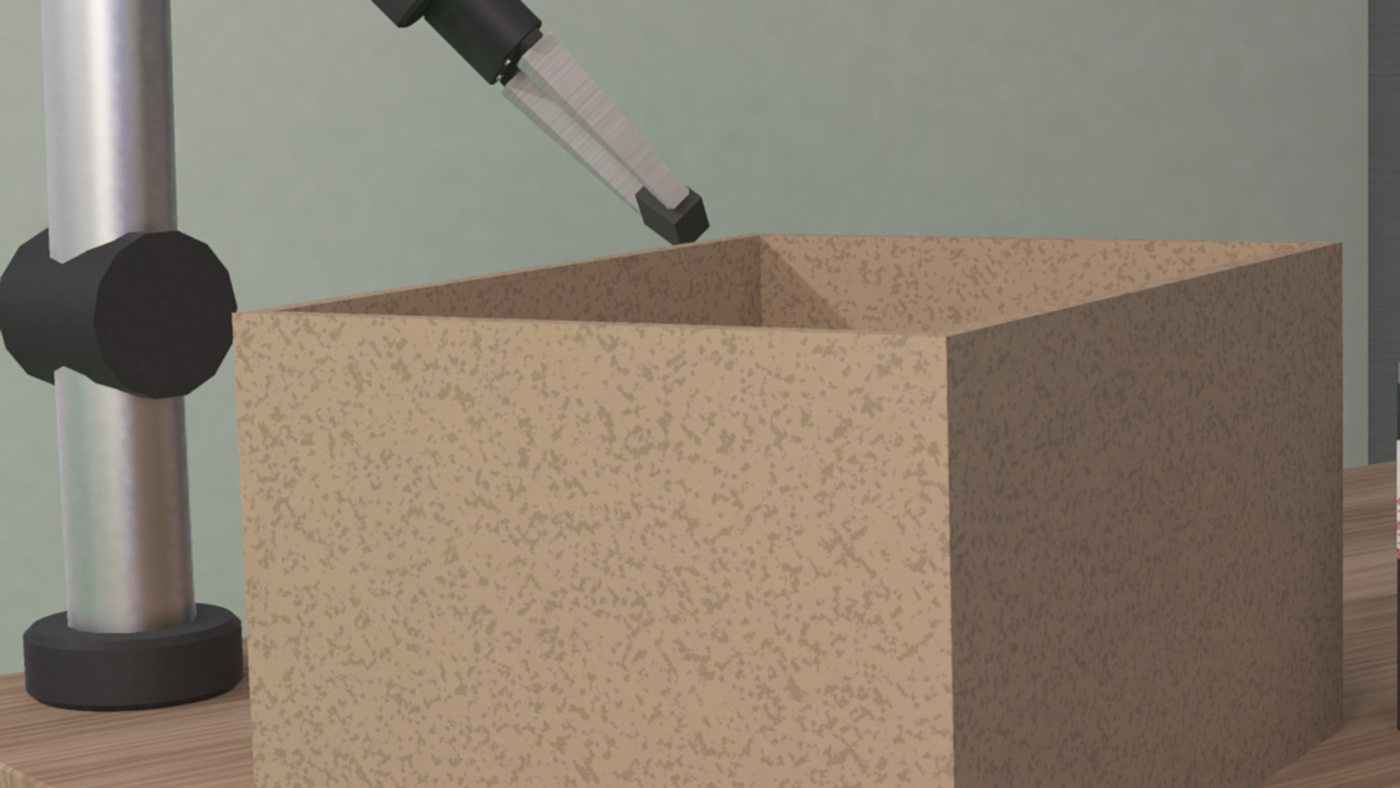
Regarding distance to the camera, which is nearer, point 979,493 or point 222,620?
point 979,493

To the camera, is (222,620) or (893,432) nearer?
(893,432)

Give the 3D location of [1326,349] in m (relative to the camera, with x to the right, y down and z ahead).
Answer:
(0.274, -0.019, 1.328)

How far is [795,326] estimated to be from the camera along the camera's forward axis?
1.474 m

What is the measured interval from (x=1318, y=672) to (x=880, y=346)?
41.1 cm

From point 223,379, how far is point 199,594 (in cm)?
28.9

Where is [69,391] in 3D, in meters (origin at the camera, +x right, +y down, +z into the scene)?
(-0.307, -0.001, 1.478)

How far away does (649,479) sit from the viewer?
1.065 metres

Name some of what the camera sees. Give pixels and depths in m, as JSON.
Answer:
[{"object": "block", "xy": [676, 219], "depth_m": 1.726}]

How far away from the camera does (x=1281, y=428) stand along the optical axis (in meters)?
1.282

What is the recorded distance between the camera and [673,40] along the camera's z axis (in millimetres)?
4362

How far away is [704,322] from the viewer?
1.436 meters

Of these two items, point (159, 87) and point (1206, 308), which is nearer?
point (1206, 308)

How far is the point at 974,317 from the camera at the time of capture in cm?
142.5

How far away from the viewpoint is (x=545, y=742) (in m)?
1.101

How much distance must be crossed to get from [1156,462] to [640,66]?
3223mm

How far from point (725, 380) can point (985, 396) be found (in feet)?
0.294

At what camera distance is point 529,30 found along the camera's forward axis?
5.588 feet
